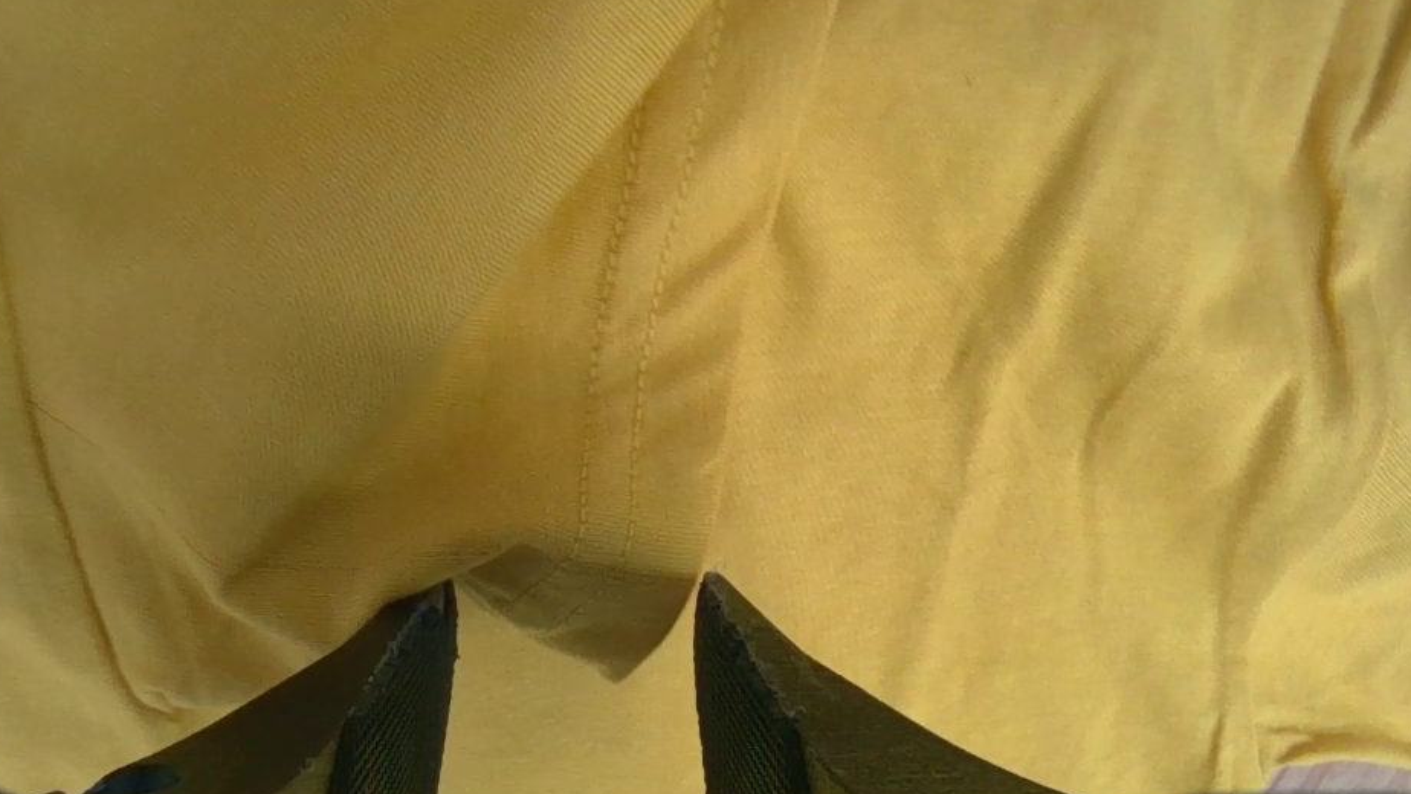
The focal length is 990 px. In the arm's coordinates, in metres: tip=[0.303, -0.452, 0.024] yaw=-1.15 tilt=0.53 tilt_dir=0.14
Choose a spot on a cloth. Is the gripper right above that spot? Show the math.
Cloth: pixel (597, 458)
Going straight down, the gripper lands at: (570, 589)
Offset right in the image ≈ 0.004 m
Offset up in the image ≈ 0.021 m
Image right, in the arm's axes = (cos(yaw), sin(yaw)) = (cos(-1.15), sin(-1.15)) = (0.408, -0.913)
Image up, in the arm's axes = (-sin(yaw), cos(yaw)) = (0.913, 0.408)
Move = offset right * image right + offset up * image up = 0.004 * (0.408, -0.913) + 0.021 * (0.913, 0.408) = (0.021, 0.005) m
Goal = tip + move = (0.303, -0.452) + (0.021, 0.005) = (0.324, -0.447) m
Distance to move = sqrt(0.021^2 + 0.005^2) = 0.022 m
Lined up (within 0.02 m)? 0.022 >= 0.02, so no
